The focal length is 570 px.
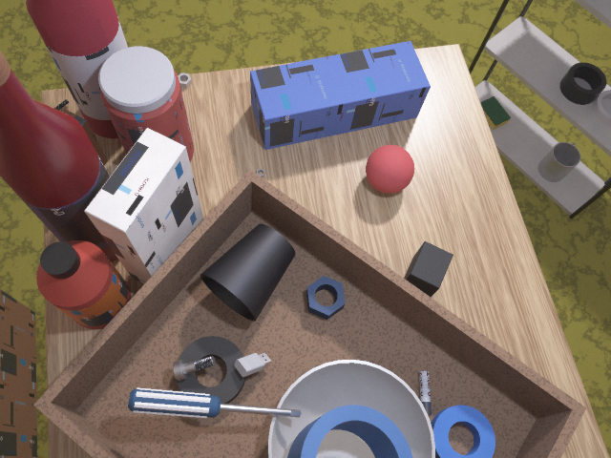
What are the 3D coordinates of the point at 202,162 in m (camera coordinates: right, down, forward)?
(-0.124, -0.080, 0.681)

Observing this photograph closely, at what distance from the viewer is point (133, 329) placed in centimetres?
56.2

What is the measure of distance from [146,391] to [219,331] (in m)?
0.126

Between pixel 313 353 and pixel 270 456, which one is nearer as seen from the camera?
pixel 270 456

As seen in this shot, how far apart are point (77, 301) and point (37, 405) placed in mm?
96

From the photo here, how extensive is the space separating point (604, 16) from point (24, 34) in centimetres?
171.6

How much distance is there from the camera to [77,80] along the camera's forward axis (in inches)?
22.97

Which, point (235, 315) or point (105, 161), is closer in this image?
point (235, 315)

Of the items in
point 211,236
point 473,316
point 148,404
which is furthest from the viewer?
point 473,316

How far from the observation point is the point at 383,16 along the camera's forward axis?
1.998 m

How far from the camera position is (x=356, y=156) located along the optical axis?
0.699 meters

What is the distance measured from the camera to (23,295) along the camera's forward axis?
153.6cm

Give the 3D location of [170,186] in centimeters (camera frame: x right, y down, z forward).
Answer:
(-11.9, -3.7, 49.7)

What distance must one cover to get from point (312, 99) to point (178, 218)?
21.3cm

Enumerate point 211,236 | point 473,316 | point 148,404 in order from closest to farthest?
point 148,404
point 211,236
point 473,316

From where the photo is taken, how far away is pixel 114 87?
1.768ft

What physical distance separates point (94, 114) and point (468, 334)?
46.8 cm

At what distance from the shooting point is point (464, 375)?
601 mm

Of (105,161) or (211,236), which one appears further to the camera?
(105,161)

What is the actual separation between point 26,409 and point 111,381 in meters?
0.961

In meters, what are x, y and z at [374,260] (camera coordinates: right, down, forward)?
(0.069, 0.031, 0.567)

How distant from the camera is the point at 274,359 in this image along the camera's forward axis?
0.594 metres

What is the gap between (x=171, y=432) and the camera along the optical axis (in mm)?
560
